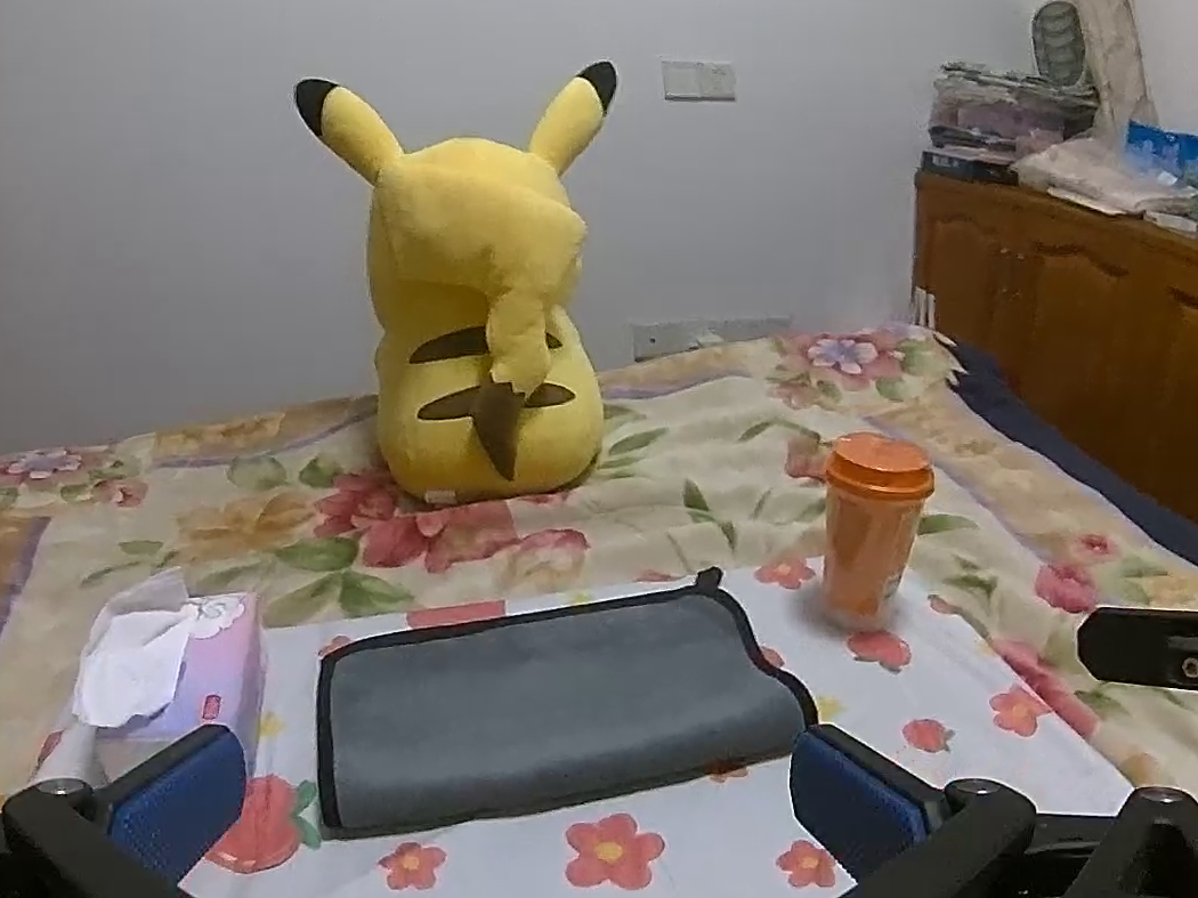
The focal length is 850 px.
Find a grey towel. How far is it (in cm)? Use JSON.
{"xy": [557, 701], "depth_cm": 53.6}
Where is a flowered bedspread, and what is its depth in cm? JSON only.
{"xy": [631, 477], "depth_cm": 87.8}
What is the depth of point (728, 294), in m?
1.917
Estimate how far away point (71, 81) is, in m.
1.378
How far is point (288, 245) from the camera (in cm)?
165.6
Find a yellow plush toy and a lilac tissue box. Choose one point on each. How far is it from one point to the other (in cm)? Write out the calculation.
Yellow plush toy: at (483, 306), depth: about 79.0 cm
Lilac tissue box: at (180, 666), depth: about 49.8 cm
Difference in the image plane: about 34.8 cm
Depth difference = 79.0 - 49.8 = 29.2 cm
Distance = sqrt(difference in the image plane^2 + depth difference^2) = sqrt(34.8^2 + 29.2^2) = 45.4 cm
